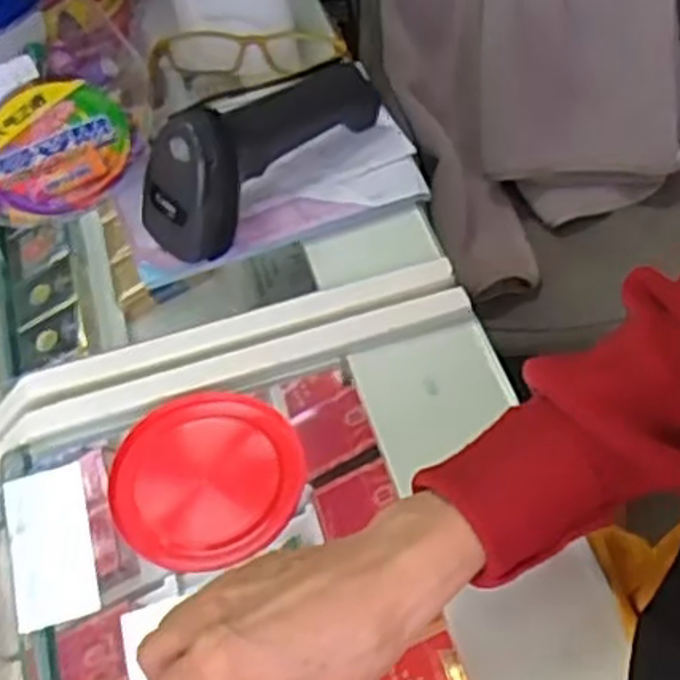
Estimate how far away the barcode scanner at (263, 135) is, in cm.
58.7
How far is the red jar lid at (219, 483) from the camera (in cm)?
49.8
